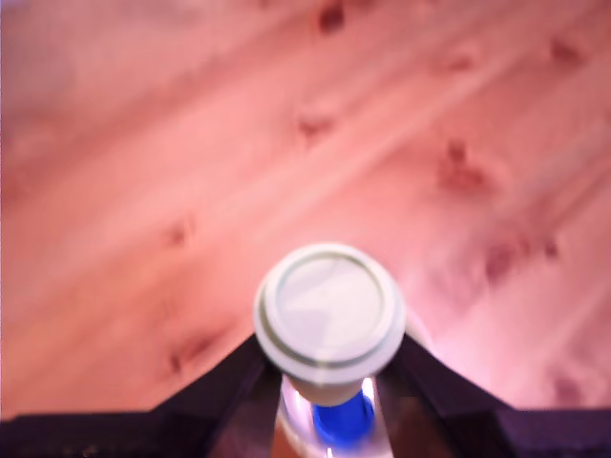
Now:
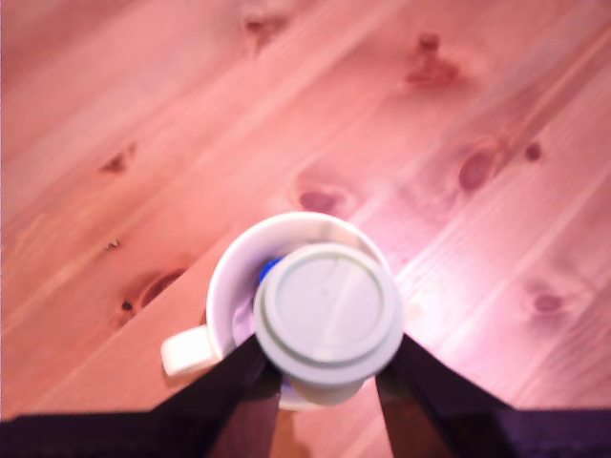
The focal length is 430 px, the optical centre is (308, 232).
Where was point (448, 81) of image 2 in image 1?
[475, 186]
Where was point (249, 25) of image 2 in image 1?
[302, 126]
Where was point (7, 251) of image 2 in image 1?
[72, 302]
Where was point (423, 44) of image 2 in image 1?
[452, 152]
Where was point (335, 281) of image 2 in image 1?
moved
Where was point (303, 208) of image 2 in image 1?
hidden
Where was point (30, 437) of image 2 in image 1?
on the gripper
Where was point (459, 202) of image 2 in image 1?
[485, 290]
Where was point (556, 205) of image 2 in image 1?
[574, 300]
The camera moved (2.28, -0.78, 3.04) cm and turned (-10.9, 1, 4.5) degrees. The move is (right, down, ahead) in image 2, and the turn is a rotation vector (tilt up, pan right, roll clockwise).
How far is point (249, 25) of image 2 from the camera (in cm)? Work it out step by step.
Match in image 1: (302, 126)
Lens distortion: small
Without the rotation = (302, 126) rotated by (10.9, -1, -4.5) degrees = (282, 35)
Disparity in x = 282 − 249 = 33 px
Pixels from centre = 282 − 308 = -26 px
Depth = (focal length × move right − pixels from centre × move ahead) / disparity = (430 × 2.28 − (-26) × 3.04) / 33 = (980.4 − (-79.04)) / 33 = 1059.44 / 33 = 32.1 cm
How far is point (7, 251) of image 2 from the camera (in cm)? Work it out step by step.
Match in image 1: (72, 302)
Lens distortion: small
Without the rotation = (72, 302) rotated by (10.9, -1, -4.5) degrees = (69, 238)
Disparity in x = 69 − 7 = 62 px
Pixels from centre = 69 − 308 = -239 px
Depth = (focal length × move right − pixels from centre × move ahead) / disparity = (430 × 2.28 − (-239) × 3.04) / 62 = (980.4 − (-726.56)) / 62 = 1706.96 / 62 = 27.5 cm
